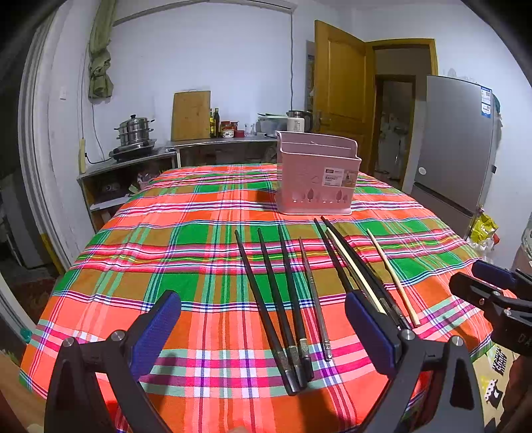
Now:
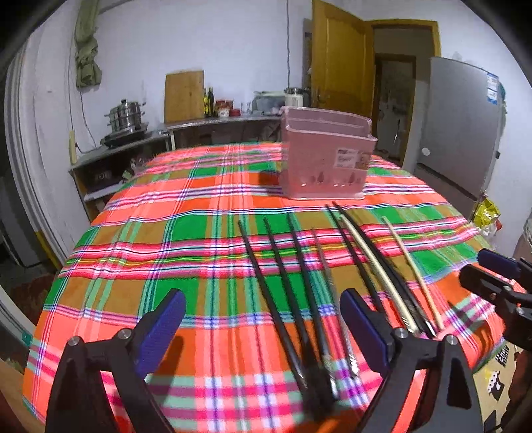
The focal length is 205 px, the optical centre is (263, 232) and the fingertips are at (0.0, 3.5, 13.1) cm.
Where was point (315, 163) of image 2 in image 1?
[305, 182]
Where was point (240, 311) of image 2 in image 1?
[231, 300]
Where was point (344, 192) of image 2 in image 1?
[333, 208]
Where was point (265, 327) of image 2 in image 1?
[251, 314]
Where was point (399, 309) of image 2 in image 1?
[375, 306]
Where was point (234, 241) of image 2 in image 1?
[231, 246]
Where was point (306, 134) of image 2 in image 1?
[298, 155]
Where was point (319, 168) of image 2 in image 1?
[309, 186]
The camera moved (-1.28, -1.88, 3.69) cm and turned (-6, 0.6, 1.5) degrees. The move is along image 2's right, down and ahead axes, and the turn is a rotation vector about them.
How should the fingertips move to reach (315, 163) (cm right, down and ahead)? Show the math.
Match in image 1: (305, 182)
Lens distortion: too large to triangulate
Estimated depth: about 28.8 cm
Right of the camera: about 7.7 cm
Down from the camera: about -10.4 cm
From the fingertips = (right, down, depth) - fingertips = (7.7, -10.4, 28.8) - (0.0, 3.5, 13.1) = (7.7, -13.9, 15.7) cm
Would the fingertips close on that exact spot? no
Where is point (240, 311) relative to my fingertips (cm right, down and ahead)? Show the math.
Match in image 1: (231, 300)
Lens distortion: small
With the camera's turn undone = (231, 300) rotated by (6, -0.6, -1.5) degrees = (231, 278)
Shift in y = 278 - 311 = -33 px
Pixels from centre = 278 - 232 = 46 px
Depth = (focal length * move down - pixels from centre * move ahead) / shift = (205 * (-1.88) - 46 * 3.69) / (-33) = (-385.4 - 169.74) / (-33) = -555.14 / (-33) = 16.8 cm
Right of the camera: about -2.0 cm
Down from the camera: about 6.8 cm
From the fingertips = (right, down, depth) - fingertips = (-2.0, 6.8, 16.8) - (0.0, 3.5, 13.1) = (-2.0, 3.3, 3.7) cm
Would the fingertips close on that exact spot? no
